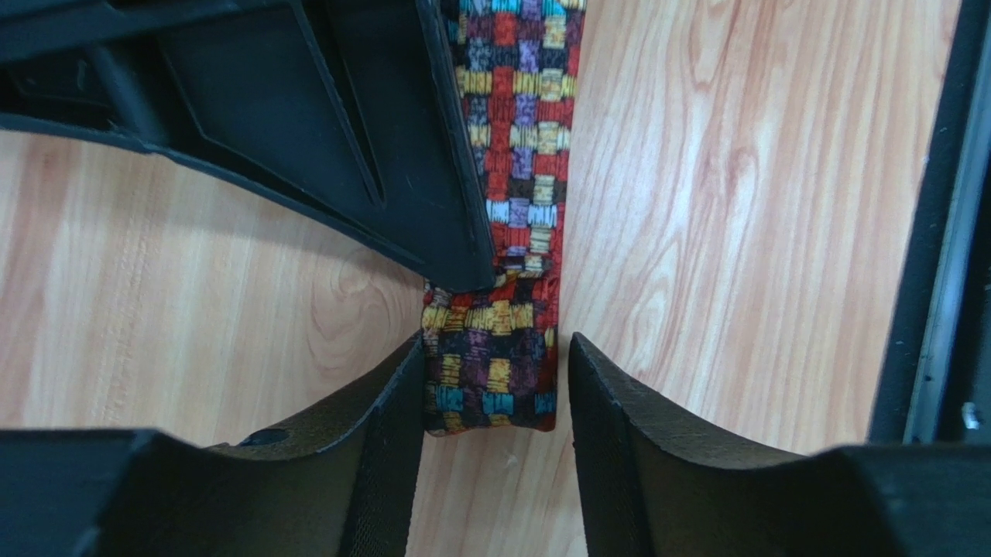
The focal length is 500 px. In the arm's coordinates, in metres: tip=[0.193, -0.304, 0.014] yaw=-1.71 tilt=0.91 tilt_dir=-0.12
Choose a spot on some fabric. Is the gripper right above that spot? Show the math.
Fabric: pixel (490, 329)
Going straight down, the gripper lands at: (500, 347)
Error right in the picture ≈ -0.002 m
Error up in the picture ≈ 0.006 m
Picture right, in the arm's axes = (cos(yaw), sin(yaw)) = (cos(-1.71), sin(-1.71)) = (-0.139, -0.990)
Picture up, in the arm's axes = (-sin(yaw), cos(yaw)) = (0.990, -0.139)
Move = error right × picture right + error up × picture up = -0.002 × (-0.139, -0.990) + 0.006 × (0.990, -0.139) = (0.006, 0.001) m
Target = tip + move = (0.193, -0.304) + (0.006, 0.001) = (0.199, -0.303) m
Length of the move = √(0.006² + 0.001²) = 0.006 m
Lined up (within 0.02 m)? 0.006 < 0.02, so yes
